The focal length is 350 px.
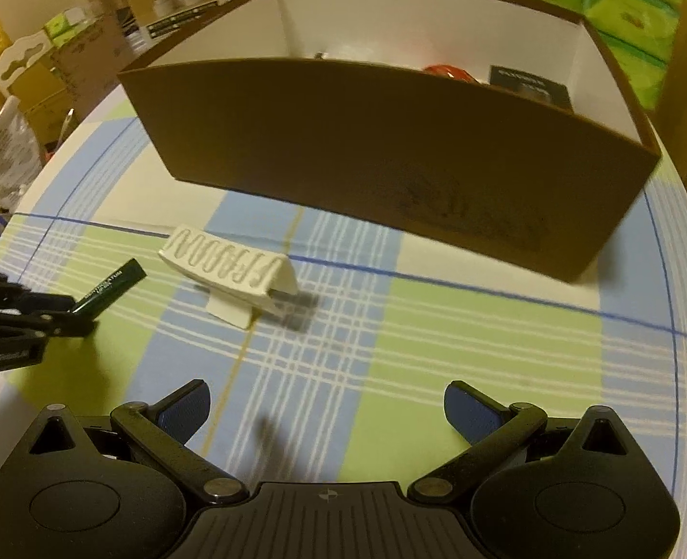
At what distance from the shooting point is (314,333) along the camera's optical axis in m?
0.210

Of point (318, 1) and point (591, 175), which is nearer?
point (591, 175)

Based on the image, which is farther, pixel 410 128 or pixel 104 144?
pixel 104 144

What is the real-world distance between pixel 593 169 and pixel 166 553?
0.196 meters

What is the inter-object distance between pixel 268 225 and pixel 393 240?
3.54 inches

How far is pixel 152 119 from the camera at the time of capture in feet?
0.749

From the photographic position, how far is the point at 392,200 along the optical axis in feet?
0.716

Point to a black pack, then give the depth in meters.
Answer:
(529, 86), 0.253 meters

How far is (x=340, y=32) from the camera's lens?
1.134 ft

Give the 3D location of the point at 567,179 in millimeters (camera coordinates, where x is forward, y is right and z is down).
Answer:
(147, 109, -50)

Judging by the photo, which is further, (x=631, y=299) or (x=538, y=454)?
(x=631, y=299)

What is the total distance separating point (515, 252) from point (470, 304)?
44mm

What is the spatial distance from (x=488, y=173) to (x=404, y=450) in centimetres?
14.8

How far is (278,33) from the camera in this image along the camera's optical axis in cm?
35.4

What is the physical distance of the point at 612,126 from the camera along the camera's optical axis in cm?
16.5

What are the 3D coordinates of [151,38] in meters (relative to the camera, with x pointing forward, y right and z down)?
(0.381, -0.272, -0.355)

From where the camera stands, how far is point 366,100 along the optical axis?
0.527 feet

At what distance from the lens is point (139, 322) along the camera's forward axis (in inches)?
8.82
